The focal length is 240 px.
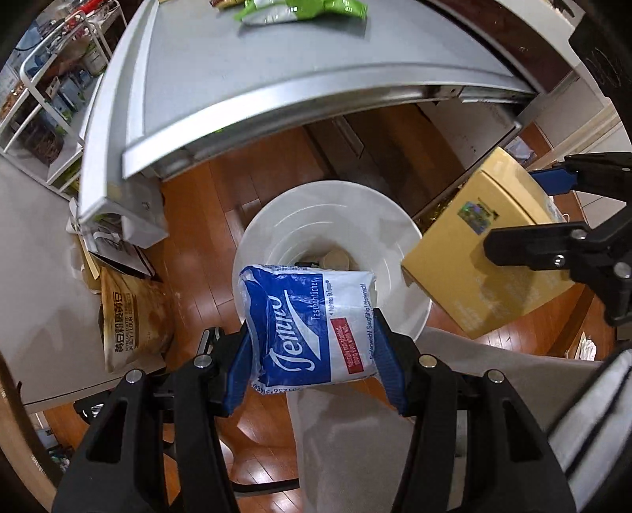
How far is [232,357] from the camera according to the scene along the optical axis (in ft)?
0.26

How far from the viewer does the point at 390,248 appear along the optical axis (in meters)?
0.40

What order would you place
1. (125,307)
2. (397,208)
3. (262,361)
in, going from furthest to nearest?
(125,307) → (397,208) → (262,361)

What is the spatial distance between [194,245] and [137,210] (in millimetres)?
794

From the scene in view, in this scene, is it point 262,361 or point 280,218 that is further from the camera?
point 280,218

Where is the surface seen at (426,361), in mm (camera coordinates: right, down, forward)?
(40, 36, 73)

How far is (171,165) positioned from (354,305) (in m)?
0.12

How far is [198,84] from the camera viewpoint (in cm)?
10.4

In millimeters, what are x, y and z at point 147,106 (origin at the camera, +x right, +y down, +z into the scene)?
(-102, -93, 100)

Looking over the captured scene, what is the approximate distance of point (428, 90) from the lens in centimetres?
13.1

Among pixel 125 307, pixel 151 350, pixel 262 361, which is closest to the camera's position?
pixel 262 361

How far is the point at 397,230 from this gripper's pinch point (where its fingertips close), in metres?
0.28

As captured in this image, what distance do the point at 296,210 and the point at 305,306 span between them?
28.6 centimetres

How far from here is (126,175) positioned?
8.3 cm

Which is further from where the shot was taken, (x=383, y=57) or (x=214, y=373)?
(x=383, y=57)

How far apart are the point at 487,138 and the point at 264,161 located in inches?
32.09

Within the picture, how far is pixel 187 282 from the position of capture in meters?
0.78

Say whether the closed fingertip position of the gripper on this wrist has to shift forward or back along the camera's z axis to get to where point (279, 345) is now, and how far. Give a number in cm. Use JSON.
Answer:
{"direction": "back", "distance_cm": 3.6}

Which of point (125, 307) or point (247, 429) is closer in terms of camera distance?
point (125, 307)

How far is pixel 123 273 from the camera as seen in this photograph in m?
0.55

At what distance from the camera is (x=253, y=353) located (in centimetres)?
9.3

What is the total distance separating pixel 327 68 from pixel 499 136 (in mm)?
252

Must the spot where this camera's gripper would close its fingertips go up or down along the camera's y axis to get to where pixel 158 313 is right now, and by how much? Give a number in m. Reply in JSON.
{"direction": "down", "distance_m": 0.140}

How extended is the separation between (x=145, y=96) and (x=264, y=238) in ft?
0.89

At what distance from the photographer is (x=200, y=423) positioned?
0.156 feet

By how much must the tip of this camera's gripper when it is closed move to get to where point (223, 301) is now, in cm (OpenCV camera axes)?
(-30.5, 11.4, 64.8)

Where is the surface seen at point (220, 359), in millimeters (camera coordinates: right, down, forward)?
(-33, 36, 77)
